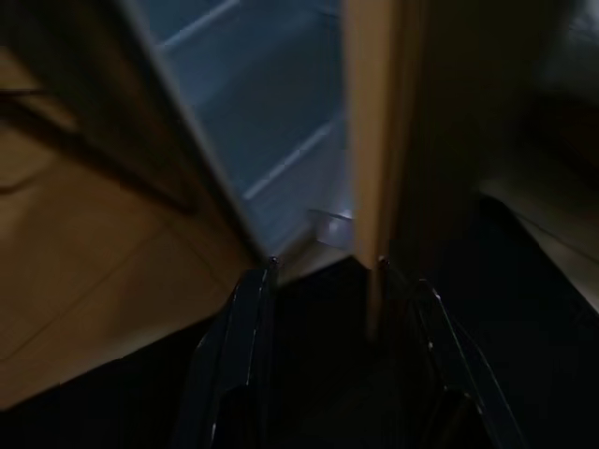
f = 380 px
camera range to the spot at pixel (37, 221)	100 centimeters.
point-to-point distance the spot at pixel (17, 299)–the spot at pixel (295, 238)	72 centimeters.
depth reading for the spot at pixel (33, 234)	98 centimeters.
depth of the spot at pixel (112, 262)	90 centimeters.
measured depth of the spot at pixel (17, 299)	91 centimeters.
less depth (the spot at pixel (259, 285) vs the spot at pixel (534, 237))	The spot at pixel (259, 285).
the spot at pixel (295, 238) distance to camera	81 centimeters.
